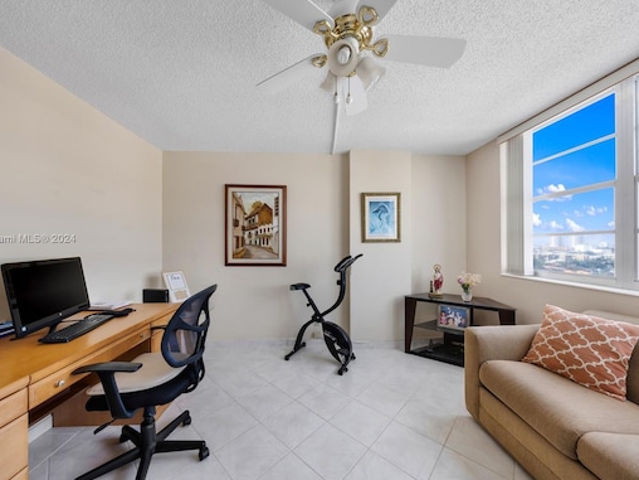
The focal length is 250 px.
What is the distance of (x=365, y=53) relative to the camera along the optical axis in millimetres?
1556

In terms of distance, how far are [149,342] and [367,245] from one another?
7.82ft

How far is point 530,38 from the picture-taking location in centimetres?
145

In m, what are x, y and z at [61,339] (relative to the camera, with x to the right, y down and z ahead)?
(-1.36, 0.52, 1.33)

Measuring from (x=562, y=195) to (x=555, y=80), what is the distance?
1045 mm

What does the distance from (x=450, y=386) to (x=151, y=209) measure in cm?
361

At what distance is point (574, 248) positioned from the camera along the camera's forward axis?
7.39 feet

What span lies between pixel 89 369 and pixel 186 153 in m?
2.69

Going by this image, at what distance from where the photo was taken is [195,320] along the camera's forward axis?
148cm

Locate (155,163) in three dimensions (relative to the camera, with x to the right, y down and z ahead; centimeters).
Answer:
(-197, -92, 302)

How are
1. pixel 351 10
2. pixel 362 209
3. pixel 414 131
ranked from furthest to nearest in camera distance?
pixel 362 209
pixel 414 131
pixel 351 10

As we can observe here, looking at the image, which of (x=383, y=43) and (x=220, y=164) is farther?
(x=220, y=164)

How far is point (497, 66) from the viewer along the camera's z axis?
1.67 m

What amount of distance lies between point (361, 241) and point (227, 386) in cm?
208

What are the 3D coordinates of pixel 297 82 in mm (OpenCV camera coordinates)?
(-161, -1131, 1822)

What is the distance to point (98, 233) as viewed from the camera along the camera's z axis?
7.25 ft

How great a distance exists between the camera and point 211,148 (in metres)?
3.07

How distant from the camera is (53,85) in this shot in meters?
1.79

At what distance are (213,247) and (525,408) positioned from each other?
3.16 metres

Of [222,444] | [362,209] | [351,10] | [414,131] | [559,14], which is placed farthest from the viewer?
[362,209]

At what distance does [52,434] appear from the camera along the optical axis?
5.66 feet

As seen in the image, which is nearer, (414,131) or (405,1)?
(405,1)

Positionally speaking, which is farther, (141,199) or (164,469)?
(141,199)
